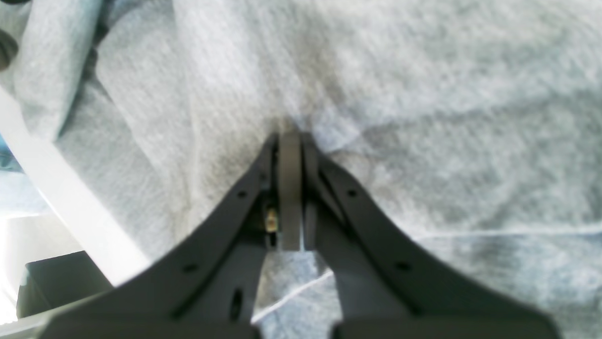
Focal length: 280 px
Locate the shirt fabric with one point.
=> (428, 109)
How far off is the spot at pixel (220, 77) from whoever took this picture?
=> I'd estimate 4.8 inches.
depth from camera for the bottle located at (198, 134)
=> I don't see a bottle.
